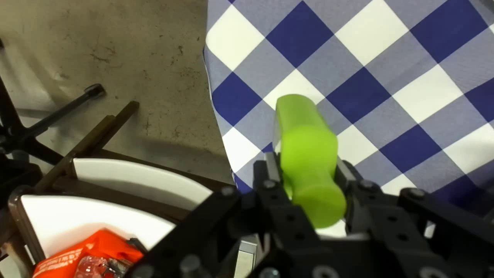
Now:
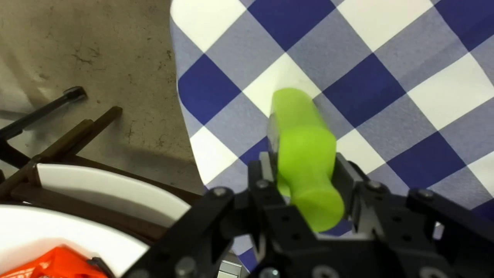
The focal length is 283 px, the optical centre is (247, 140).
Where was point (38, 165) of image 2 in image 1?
[74, 160]
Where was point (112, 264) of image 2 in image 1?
[147, 243]
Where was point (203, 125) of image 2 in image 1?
[233, 126]
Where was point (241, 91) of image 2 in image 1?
[262, 99]
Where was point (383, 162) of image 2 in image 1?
[376, 149]
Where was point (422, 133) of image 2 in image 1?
[406, 126]
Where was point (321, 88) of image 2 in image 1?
[324, 94]
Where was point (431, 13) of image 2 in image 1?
[407, 36]
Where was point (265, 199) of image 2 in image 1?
on the gripper
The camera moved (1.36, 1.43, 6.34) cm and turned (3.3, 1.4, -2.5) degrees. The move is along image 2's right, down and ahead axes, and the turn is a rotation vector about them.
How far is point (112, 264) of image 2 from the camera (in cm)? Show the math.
Same point in image 1: (147, 243)
Lens distortion: small
With the camera's turn undone = (147, 243) rotated by (-3.3, -1.4, 2.5) degrees = (132, 258)
Parallax in x = 132 − 112 = 20 px
Pixels from centre = 132 − 247 = -115 px
Depth = (focal length × move right − pixels from centre × move ahead) ÷ parallax = (283 × 1.36 − (-115) × 6.34) ÷ 20 = (384.88 − (-729.1)) ÷ 20 = 1113.98 ÷ 20 = 55.7 cm
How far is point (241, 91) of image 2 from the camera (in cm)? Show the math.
Same point in image 1: (262, 99)
Lens distortion: small
With the camera's turn undone = (262, 99) rotated by (-3.3, -1.4, 2.5) degrees = (256, 116)
Parallax in y = 116 − 91 = 25 px
Pixels from centre = 116 − 140 = -24 px
Depth = (focal length × move down − pixels from centre × move ahead) ÷ parallax = (283 × 1.43 − (-24) × 6.34) ÷ 25 = (404.69 − (-152.16)) ÷ 25 = 556.85 ÷ 25 = 22.3 cm
